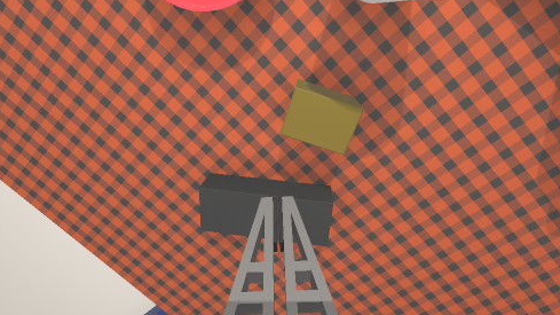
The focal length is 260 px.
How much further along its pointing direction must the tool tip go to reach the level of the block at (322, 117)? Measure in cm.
11.1 centimeters

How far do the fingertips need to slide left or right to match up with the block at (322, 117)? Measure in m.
0.040 meters to the right

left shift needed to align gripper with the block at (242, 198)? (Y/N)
Y

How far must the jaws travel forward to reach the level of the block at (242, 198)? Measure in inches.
4.2 inches

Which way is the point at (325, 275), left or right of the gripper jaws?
right

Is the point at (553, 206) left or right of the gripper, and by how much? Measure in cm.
29.0 centimeters to the right

